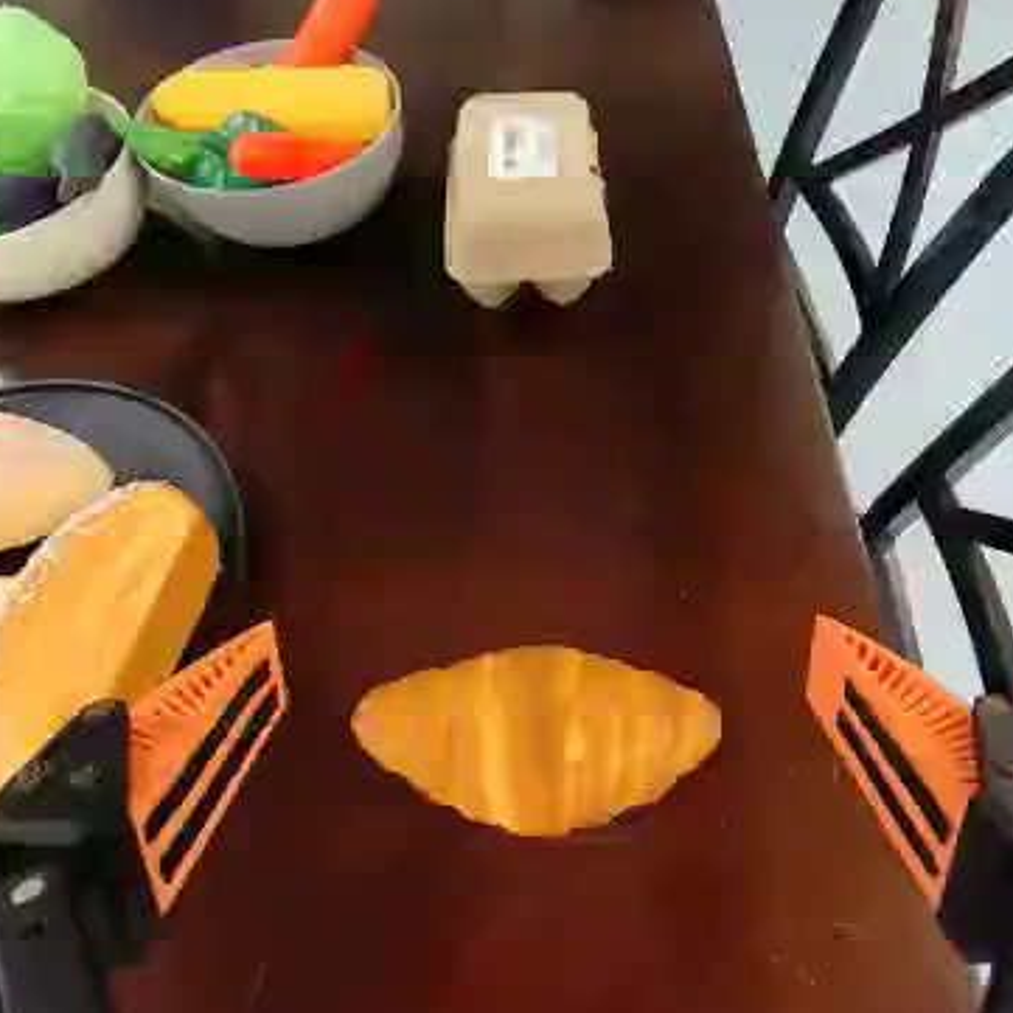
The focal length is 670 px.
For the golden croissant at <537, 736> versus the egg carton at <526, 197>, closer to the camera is the golden croissant.
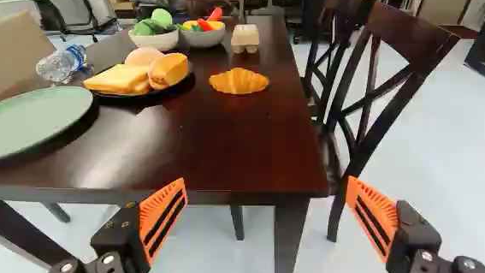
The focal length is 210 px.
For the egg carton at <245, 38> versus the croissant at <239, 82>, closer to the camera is the croissant.
